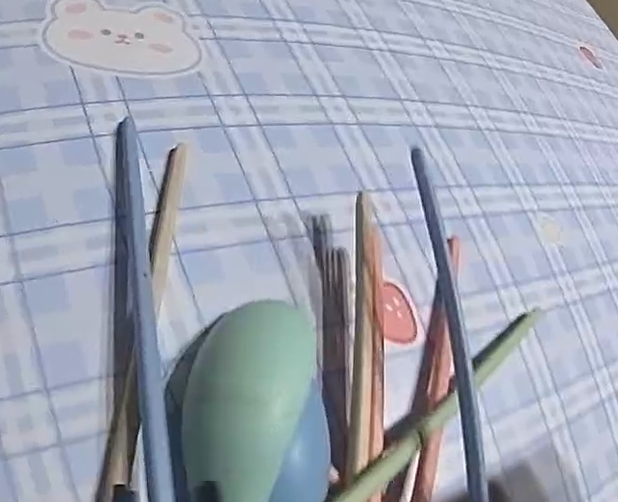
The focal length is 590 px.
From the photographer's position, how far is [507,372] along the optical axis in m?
0.236

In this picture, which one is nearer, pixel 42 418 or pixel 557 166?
pixel 42 418

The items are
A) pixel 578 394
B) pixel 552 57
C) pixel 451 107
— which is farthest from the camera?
pixel 552 57

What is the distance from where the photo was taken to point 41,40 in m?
0.207

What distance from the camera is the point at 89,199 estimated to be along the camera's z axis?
183 millimetres

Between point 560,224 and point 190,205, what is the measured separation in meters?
0.211

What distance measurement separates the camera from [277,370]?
0.512 ft

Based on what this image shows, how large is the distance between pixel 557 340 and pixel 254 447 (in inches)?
7.03

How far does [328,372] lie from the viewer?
194 millimetres

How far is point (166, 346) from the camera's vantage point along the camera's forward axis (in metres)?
0.171

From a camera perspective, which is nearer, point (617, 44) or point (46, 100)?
point (46, 100)

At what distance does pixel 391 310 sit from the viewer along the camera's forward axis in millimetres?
219

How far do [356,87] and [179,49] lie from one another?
85mm

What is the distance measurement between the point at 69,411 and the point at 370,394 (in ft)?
0.298

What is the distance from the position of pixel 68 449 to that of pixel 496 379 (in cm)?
16.7

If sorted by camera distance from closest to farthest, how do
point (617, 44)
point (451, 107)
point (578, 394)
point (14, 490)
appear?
point (14, 490), point (578, 394), point (451, 107), point (617, 44)

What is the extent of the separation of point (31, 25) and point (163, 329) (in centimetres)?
13.9

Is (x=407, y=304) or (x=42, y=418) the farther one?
(x=407, y=304)

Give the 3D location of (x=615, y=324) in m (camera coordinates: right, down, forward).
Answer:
(0.173, 0.032, 0.297)

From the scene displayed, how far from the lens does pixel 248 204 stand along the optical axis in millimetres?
211

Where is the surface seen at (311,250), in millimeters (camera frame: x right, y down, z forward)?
(1, 0, 214)

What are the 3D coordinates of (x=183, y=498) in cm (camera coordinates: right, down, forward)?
(-3.2, 6.5, 14.4)

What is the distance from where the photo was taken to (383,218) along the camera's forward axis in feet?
0.787
